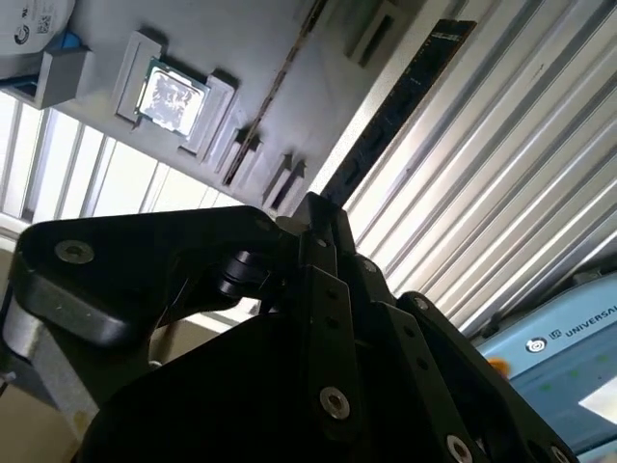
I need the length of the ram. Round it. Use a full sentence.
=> Measured end to end, the ram is approximately 8 centimeters.
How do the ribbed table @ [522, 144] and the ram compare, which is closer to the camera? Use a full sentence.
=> Between the ribbed table and the ram, the one closer to the camera is the ram.
